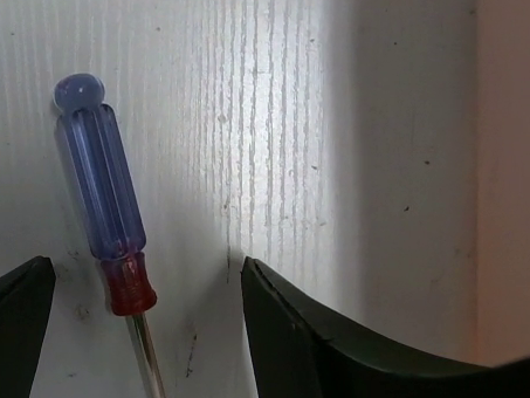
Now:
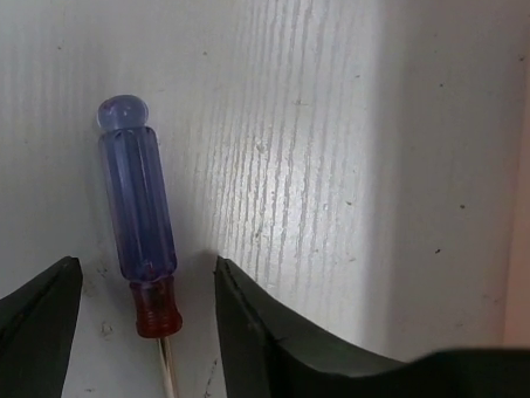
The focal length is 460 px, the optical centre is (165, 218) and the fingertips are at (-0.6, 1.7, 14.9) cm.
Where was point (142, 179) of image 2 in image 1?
[102, 157]
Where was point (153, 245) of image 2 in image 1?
[120, 222]
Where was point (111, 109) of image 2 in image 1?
[66, 88]
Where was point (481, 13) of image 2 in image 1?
out of view
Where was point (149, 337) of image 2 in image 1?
[123, 315]
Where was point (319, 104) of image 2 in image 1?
[276, 71]
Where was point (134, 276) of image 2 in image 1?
[104, 254]
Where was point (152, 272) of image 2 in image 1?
[121, 249]
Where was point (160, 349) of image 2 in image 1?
[136, 326]
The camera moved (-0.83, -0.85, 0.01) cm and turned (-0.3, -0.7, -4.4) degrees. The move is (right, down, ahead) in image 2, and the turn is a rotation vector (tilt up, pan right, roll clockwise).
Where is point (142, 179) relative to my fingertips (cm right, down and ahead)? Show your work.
Match in image 1: (102, 157)
Lens distortion: small
Without the rotation = (102, 157) rotated by (0.3, 0.7, 4.4) degrees = (113, 150)
Shift in x = 113 - 142 = -29 px
Pixels from centre = 113 - 165 = -52 px
Depth = (focal length * move right - pixels from centre * move ahead) / shift = (460 * (-0.83) - (-52) * 0.01) / (-29) = (-381.8 - (-0.52)) / (-29) = -381.28 / (-29) = 13.1 cm
Right of the camera = (x - centre x) * depth / focal length = (142 - 165) * 13.1 / 460 = -0.7 cm
Down from the camera = (y - centre y) * depth / focal length = (179 - 218) * 13.1 / 460 = -1.1 cm
Offset = (right, down, depth) - fingertips = (-0.7, -1.1, 13.1) - (-0.6, 1.7, 14.9) = (-0.1, -2.8, -1.8) cm
Would the fingertips close on that exact spot? no
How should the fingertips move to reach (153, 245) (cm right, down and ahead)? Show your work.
Match in image 1: (120, 222)
Lens distortion: small
Without the rotation = (120, 222) rotated by (0.3, 0.7, 4.4) degrees = (126, 216)
Shift in y = 216 - 245 = -29 px
Pixels from centre = 216 - 218 = -2 px
Depth = (focal length * move down - pixels from centre * move ahead) / shift = (460 * (-0.85) - (-2) * 0.01) / (-29) = (-391 - (-0.02)) / (-29) = -390.98 / (-29) = 13.5 cm
Right of the camera = (x - centre x) * depth / focal length = (153 - 165) * 13.5 / 460 = -0.4 cm
Down from the camera = (y - centre y) * depth / focal length = (245 - 218) * 13.5 / 460 = 0.8 cm
Offset = (right, down, depth) - fingertips = (-0.4, 0.8, 13.5) - (-0.6, 1.7, 14.9) = (0.2, -0.9, -1.4) cm
Would the fingertips close on that exact spot? maybe
